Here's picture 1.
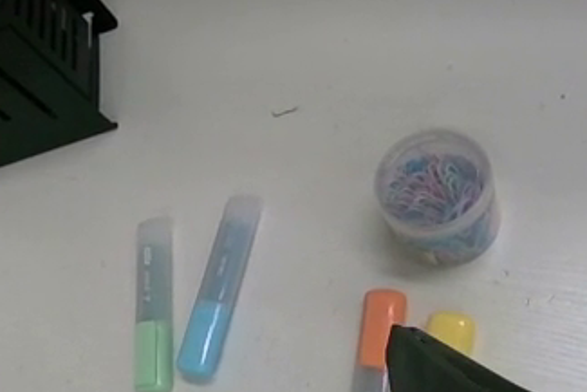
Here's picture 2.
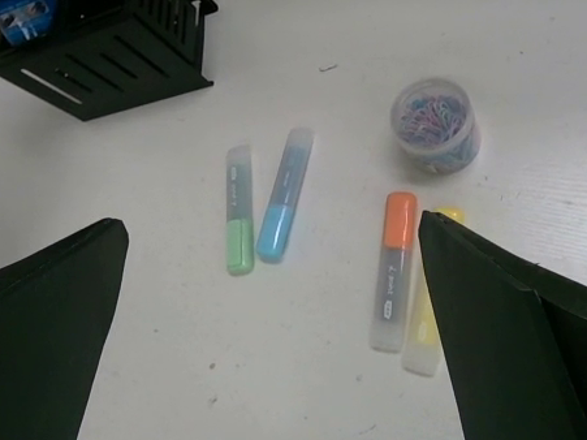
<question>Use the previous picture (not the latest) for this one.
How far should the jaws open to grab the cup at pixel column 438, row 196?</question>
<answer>2.2 in.</answer>
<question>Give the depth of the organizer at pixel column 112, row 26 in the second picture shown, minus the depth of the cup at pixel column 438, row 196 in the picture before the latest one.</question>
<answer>3.6 in.</answer>
